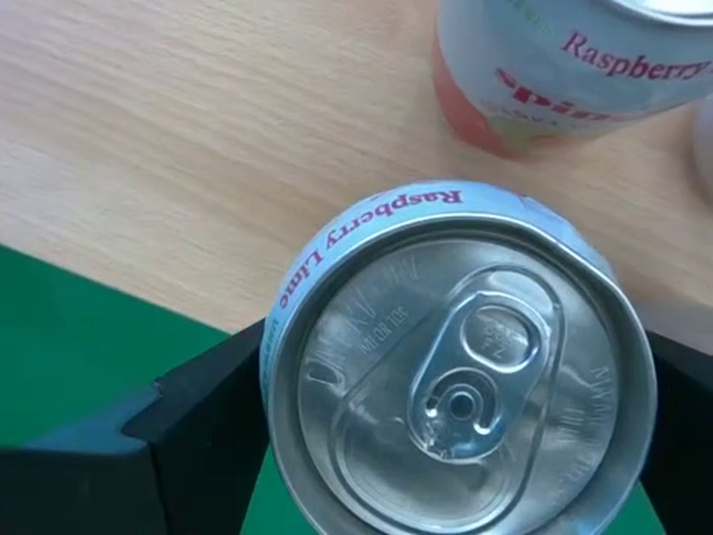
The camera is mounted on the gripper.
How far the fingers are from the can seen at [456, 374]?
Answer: about 1.4 inches
